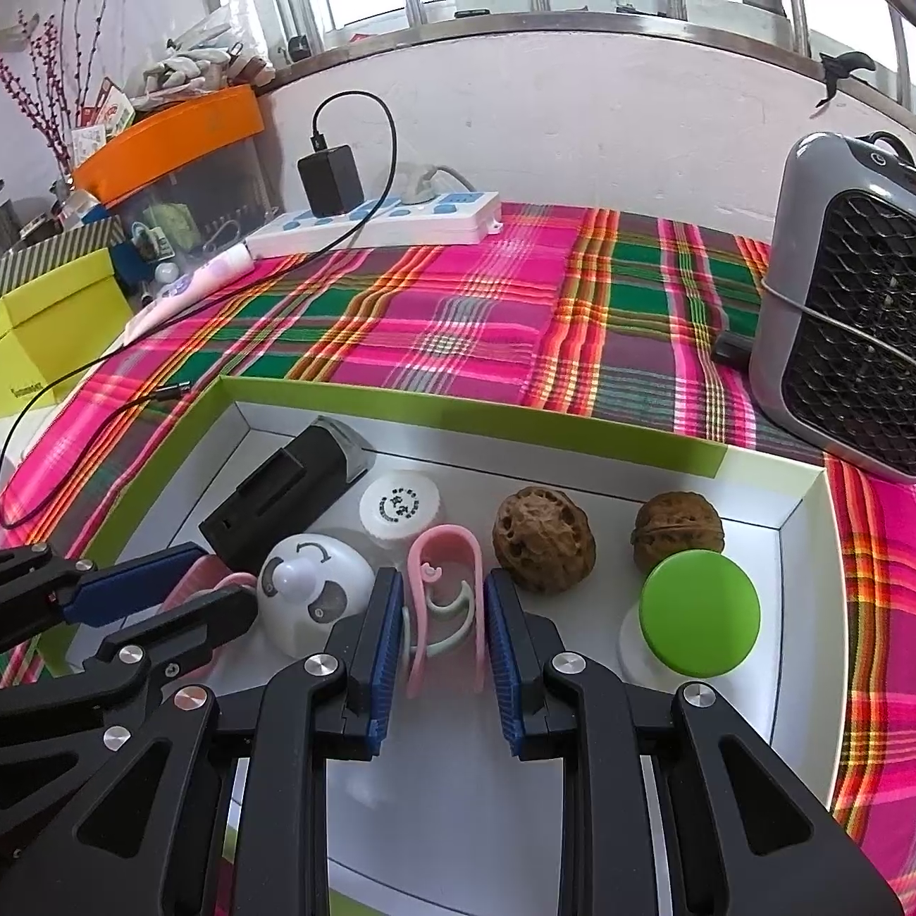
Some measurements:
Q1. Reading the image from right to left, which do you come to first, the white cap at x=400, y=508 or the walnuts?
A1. the walnuts

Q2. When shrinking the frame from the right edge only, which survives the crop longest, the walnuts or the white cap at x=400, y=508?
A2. the white cap

